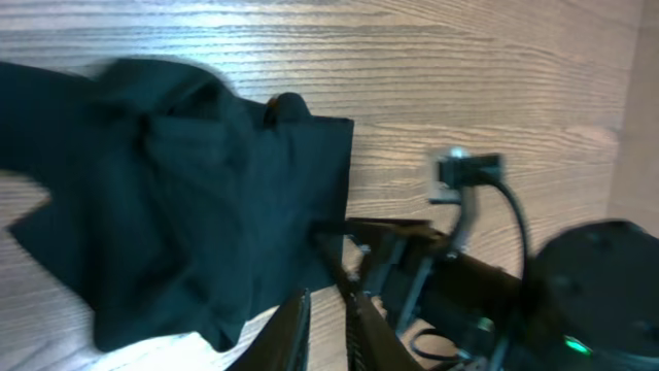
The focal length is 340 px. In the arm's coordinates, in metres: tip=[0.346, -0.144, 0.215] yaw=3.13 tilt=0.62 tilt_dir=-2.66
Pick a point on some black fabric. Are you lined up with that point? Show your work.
Black fabric: pixel (193, 175)
Where the gripper would land if lowered straight down: (195, 192)
Gap right in the picture ~ -0.001 m
Gap up in the picture ~ 0.013 m
Picture right, in the arm's axes = (cos(yaw), sin(yaw)) = (cos(3.13), sin(3.13)) = (-1.000, 0.012)
Picture up, in the arm's axes = (-sin(yaw), cos(yaw)) = (-0.012, -1.000)
Move = gap right * picture right + gap up * picture up = -0.001 * (-1.000, 0.012) + 0.013 * (-0.012, -1.000) = (0.001, -0.013) m
Target = tip + move = (0.346, -0.144) + (0.001, -0.013) = (0.347, -0.157) m
Length of the move = sqrt(0.001**2 + (-0.013)**2) = 0.013 m
Lined up (within 0.02 m)? 0.013 < 0.02, so yes
